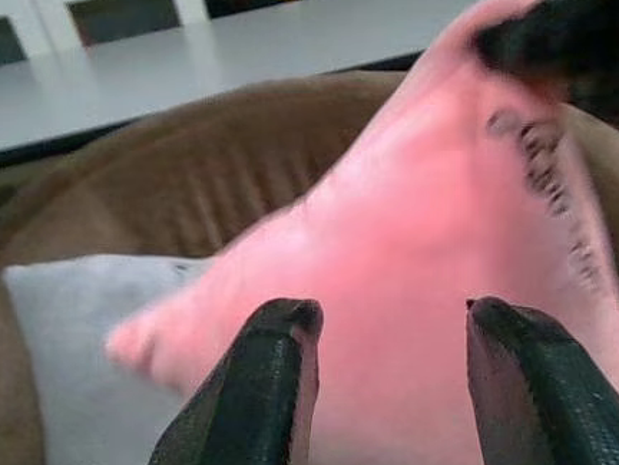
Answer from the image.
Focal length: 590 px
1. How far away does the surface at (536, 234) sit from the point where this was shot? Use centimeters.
30 cm
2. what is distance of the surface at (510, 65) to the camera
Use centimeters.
27 cm
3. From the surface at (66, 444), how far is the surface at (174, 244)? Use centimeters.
27 cm
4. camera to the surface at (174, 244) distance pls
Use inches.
28 in
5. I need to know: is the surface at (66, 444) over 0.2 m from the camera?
yes
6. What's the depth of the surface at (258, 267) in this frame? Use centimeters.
32 cm
